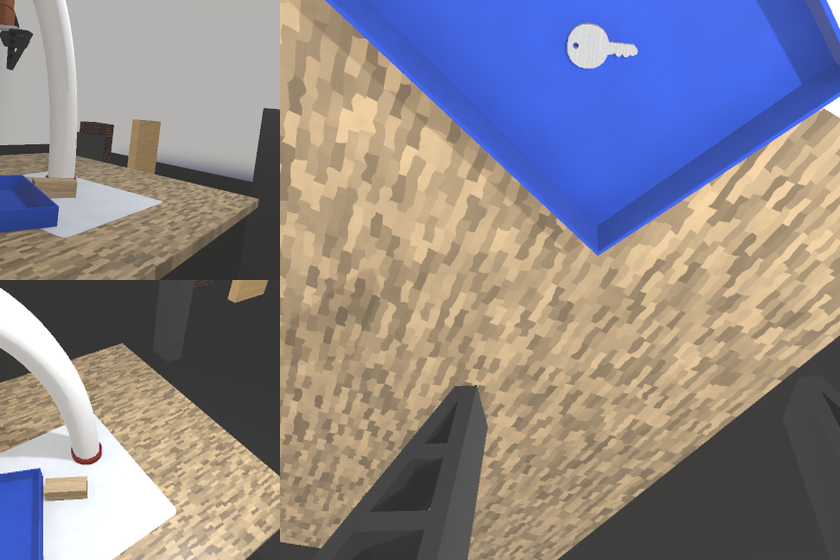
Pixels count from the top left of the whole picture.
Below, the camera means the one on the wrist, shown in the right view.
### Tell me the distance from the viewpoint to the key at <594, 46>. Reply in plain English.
The key at <594, 46> has a depth from the camera of 13.0 inches.

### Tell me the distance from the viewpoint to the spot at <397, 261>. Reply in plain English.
The spot at <397, 261> has a depth from the camera of 18.5 inches.

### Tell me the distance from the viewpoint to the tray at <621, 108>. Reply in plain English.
The tray at <621, 108> has a depth from the camera of 14.2 inches.

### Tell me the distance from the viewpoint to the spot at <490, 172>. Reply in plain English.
The spot at <490, 172> has a depth from the camera of 15.9 inches.

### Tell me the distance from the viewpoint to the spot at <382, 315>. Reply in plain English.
The spot at <382, 315> has a depth from the camera of 20.5 inches.

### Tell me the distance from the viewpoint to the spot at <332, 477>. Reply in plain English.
The spot at <332, 477> has a depth from the camera of 29.8 inches.

